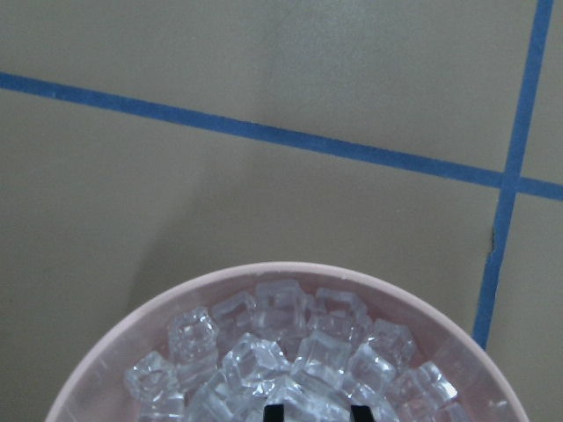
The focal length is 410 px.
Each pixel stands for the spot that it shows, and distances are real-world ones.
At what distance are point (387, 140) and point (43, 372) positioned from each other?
25.8 cm

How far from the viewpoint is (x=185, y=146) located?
0.832ft

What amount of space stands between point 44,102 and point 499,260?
0.985ft

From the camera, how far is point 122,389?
199 millimetres

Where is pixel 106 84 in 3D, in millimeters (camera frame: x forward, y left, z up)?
(255, 111, 78)

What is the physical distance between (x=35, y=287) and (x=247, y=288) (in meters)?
0.145

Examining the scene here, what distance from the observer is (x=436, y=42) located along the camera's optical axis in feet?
0.831

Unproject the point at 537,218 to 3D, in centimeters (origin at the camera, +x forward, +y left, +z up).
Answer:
(25.1, -15.7, -0.5)

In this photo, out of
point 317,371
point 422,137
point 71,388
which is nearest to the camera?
point 71,388

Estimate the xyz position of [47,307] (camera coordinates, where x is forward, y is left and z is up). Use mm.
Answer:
(253, 146, -61)

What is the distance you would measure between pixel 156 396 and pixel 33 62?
21.5 centimetres

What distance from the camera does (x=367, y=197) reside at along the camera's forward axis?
25.2 centimetres

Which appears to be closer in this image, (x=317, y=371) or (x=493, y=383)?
(x=493, y=383)

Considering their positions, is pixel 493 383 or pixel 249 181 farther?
pixel 249 181

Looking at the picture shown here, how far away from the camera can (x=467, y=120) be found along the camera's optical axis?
0.252m

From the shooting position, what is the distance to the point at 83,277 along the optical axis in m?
0.253

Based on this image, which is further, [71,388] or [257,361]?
[257,361]

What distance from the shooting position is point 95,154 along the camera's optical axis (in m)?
0.254

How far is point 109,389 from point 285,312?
0.089 m

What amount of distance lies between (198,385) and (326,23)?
0.222 metres

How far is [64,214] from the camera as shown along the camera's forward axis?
0.254 meters

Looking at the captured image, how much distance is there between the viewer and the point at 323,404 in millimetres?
190

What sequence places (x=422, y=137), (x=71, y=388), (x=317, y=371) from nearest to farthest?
(x=71, y=388), (x=317, y=371), (x=422, y=137)
